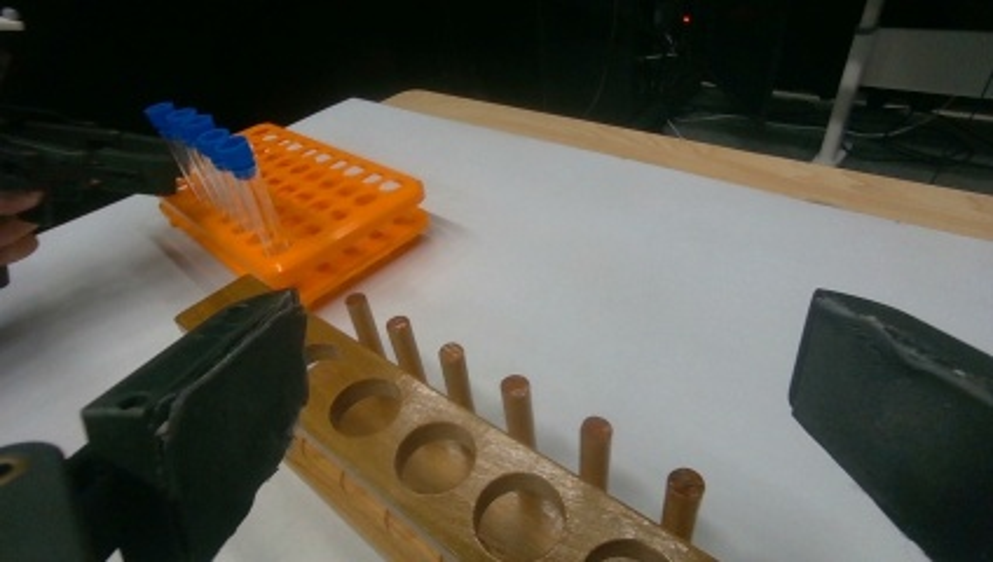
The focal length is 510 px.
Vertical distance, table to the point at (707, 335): 0 mm
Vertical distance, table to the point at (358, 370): 85 mm
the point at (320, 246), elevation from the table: 46 mm
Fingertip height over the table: 134 mm
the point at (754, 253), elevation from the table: 0 mm
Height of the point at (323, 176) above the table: 46 mm
